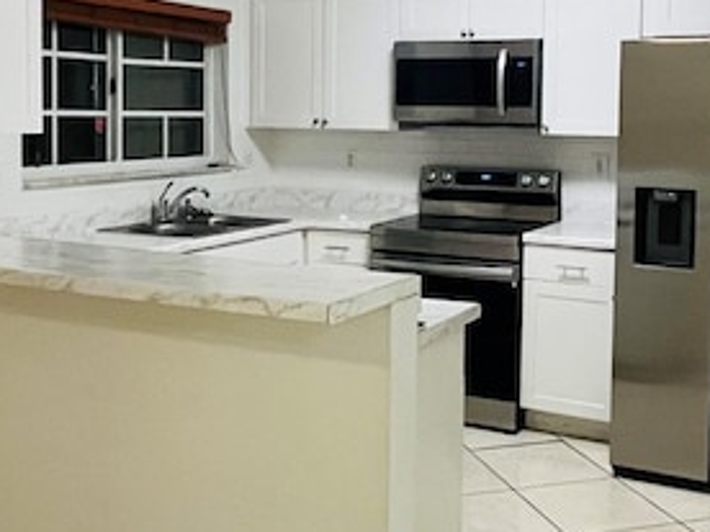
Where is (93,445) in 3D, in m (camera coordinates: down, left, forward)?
(0.45, 0.66, 2.49)

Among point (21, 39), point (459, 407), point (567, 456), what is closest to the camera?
point (459, 407)

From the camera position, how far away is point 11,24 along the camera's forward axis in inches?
131

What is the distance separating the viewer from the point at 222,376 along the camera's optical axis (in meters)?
2.29

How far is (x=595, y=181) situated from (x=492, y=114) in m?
0.61

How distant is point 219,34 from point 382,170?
3.66 feet

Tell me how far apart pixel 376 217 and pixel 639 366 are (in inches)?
67.5

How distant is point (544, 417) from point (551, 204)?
1.00 metres

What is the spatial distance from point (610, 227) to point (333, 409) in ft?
8.45

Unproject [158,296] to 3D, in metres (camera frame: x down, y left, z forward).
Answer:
(0.06, 0.41, 2.00)

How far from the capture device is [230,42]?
16.2 ft

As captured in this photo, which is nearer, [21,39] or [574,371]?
[21,39]

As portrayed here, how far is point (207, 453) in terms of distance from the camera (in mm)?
2333

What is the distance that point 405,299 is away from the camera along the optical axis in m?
2.11

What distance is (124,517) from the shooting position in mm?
2472

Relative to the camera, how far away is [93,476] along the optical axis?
8.22 ft

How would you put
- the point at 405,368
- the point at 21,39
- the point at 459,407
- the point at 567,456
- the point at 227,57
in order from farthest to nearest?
the point at 227,57 → the point at 567,456 → the point at 21,39 → the point at 459,407 → the point at 405,368

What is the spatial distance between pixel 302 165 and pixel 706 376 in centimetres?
250

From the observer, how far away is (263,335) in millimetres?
2211

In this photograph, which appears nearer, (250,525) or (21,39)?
(250,525)

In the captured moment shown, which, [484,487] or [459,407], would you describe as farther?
[484,487]

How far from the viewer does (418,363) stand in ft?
7.84

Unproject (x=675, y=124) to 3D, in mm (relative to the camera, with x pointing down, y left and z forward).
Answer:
(-530, -1193, 3513)
